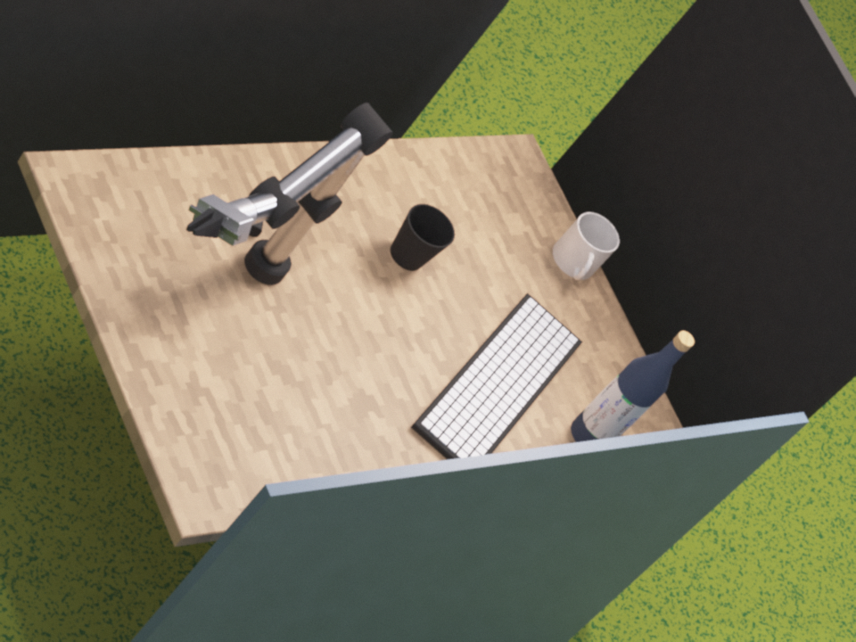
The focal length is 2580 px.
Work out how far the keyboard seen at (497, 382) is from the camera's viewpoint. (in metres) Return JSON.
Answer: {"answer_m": 4.35}
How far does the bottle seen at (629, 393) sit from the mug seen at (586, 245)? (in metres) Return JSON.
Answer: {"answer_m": 0.39}
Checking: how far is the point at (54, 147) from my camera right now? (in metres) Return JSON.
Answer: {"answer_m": 4.64}
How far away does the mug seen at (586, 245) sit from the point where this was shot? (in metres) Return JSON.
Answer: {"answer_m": 4.57}
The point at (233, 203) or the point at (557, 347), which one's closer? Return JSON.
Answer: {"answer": "point at (233, 203)"}
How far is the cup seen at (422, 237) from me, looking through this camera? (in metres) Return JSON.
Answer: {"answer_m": 4.45}
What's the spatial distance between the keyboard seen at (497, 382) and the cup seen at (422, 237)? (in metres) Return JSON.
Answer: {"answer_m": 0.30}
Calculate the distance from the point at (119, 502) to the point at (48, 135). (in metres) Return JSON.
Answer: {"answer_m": 0.67}
